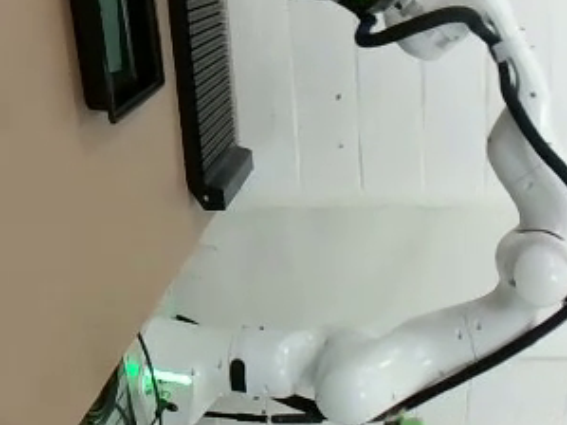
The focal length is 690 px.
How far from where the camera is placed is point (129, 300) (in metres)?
0.677

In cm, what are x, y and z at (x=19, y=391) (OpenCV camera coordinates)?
(-19.1, 13.1, 46.3)

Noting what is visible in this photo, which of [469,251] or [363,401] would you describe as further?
[469,251]

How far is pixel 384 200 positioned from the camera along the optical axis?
2.080 metres

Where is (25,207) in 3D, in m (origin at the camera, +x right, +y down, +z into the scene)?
(-0.187, -0.004, 0.473)

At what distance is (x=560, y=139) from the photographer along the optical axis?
6.350 feet

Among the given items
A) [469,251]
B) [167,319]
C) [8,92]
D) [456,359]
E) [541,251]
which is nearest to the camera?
[8,92]

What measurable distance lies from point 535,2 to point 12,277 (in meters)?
1.769

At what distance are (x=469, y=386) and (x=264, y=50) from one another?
50.74 inches

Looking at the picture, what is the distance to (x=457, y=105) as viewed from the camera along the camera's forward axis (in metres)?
1.948

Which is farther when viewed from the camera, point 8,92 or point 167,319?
point 167,319

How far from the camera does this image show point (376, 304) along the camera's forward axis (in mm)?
2185

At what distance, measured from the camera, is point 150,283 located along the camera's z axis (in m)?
0.733

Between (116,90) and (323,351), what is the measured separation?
0.592m

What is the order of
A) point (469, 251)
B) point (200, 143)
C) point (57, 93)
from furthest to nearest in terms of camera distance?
1. point (469, 251)
2. point (200, 143)
3. point (57, 93)

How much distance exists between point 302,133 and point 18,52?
1.620 m

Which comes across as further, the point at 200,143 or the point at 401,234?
the point at 401,234

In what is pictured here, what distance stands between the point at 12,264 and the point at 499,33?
68.9cm

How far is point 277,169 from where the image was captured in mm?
2105

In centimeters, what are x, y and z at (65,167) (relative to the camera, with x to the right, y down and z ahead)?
(-17.7, -3.7, 53.7)

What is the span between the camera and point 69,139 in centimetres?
54.1

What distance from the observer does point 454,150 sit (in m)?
1.992

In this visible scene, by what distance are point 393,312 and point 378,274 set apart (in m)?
0.141
